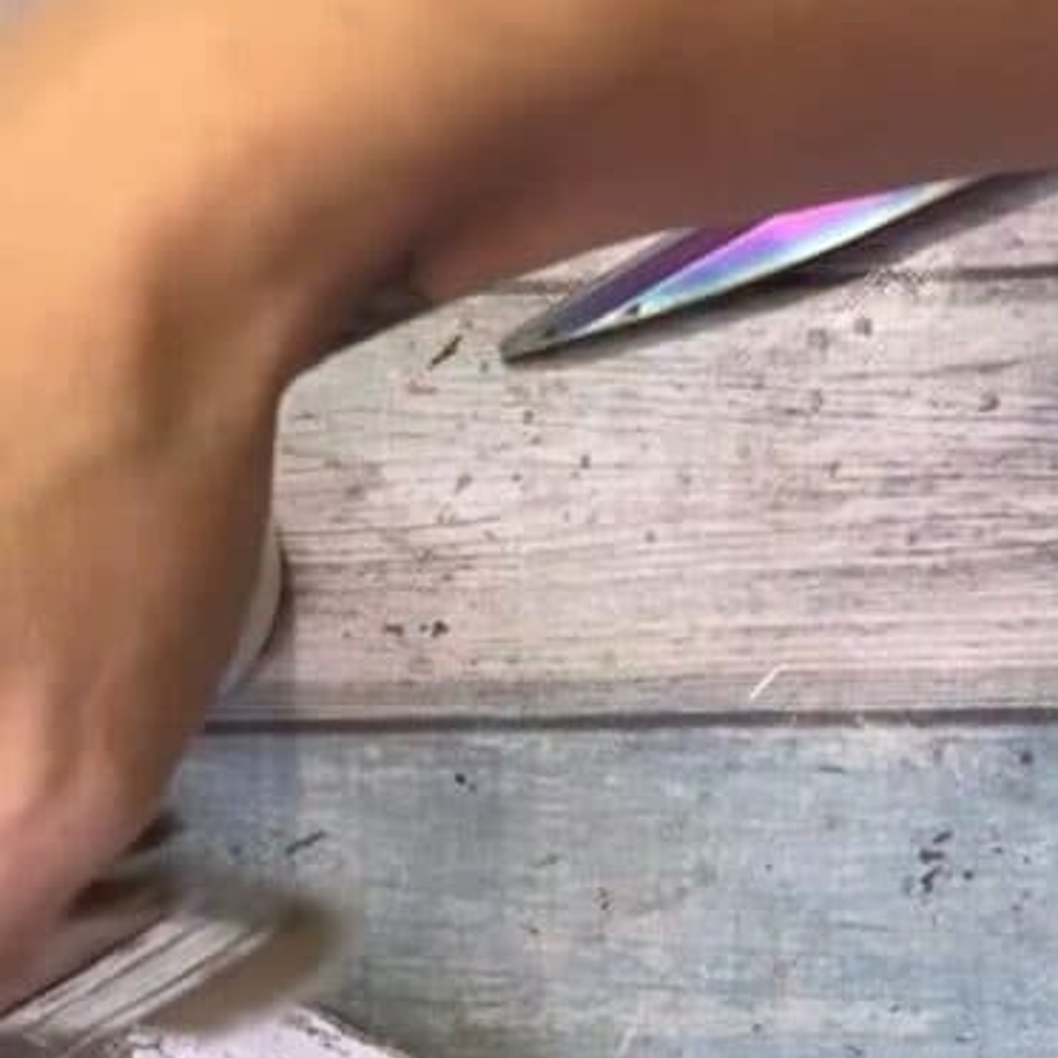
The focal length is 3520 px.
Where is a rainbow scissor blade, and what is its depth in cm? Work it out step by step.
Pixel: (709, 271)
Opposite edges: (504, 339), (959, 183)
Size in the image = sqrt((959 - 504)**2 + (339 - 183)**2) = 481 px
Physical size ~ 8.2 cm
Distance from the camera = focal length * physical size / size in the image = 3520 * 8.2 / 481 = 60.0 cm
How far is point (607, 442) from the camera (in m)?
0.611
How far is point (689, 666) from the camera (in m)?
0.610
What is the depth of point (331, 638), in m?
0.611
